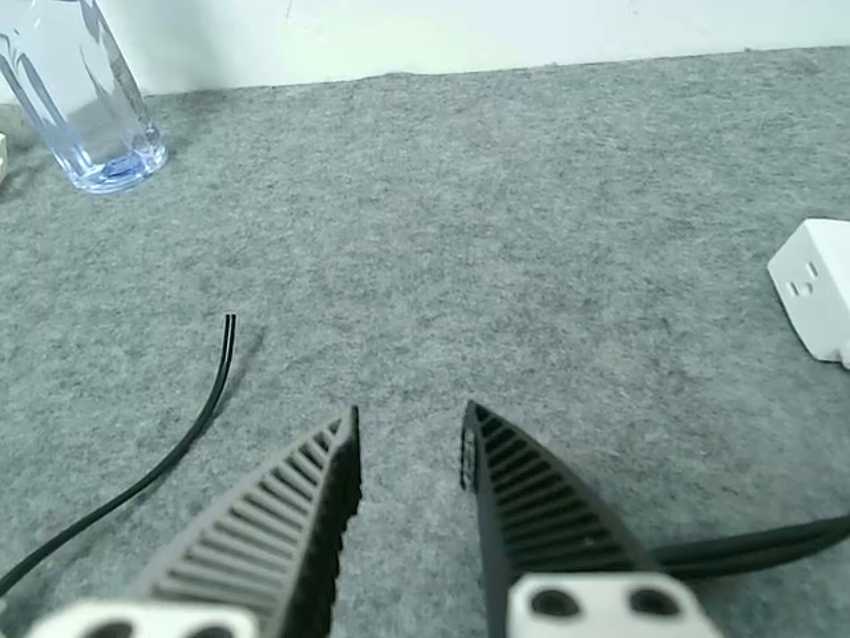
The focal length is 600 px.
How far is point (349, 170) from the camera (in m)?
0.351
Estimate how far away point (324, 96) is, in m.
0.418
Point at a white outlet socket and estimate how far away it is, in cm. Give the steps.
Location: (813, 285)
Edge pixels: (808, 218), (808, 351)
Span in pixels = 351 − 218 = 133 px
True span ≈ 5.1 cm
Depth = focal length × true span ÷ span in pixels = 600 × 5.1 ÷ 133 = 23.0 cm
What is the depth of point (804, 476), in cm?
19.7
